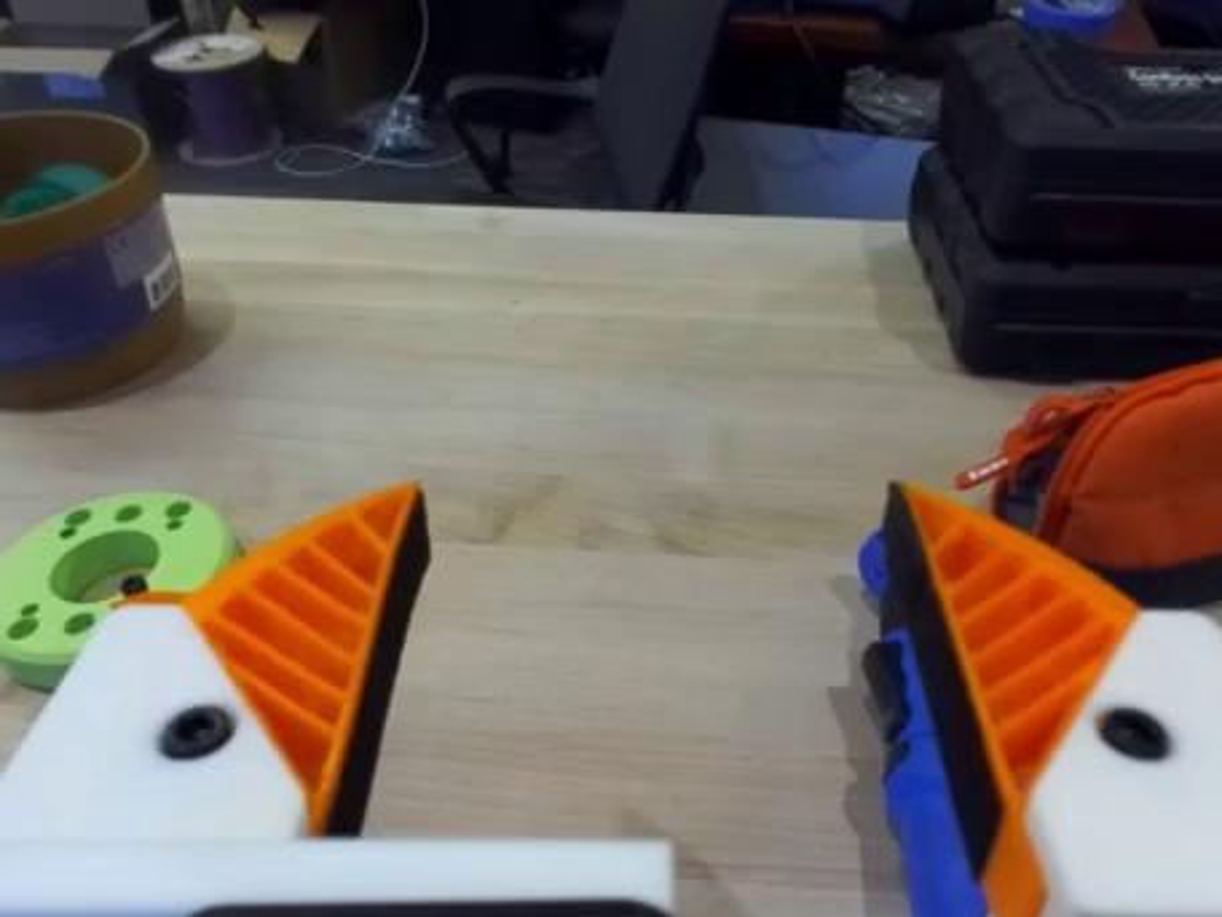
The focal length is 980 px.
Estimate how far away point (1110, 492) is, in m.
0.347
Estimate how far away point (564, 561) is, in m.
0.397
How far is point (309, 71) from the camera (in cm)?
295.8
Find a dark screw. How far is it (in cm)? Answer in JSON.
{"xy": [1129, 719], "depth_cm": 12.5}
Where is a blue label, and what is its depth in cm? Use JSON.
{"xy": [33, 312], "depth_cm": 43.4}
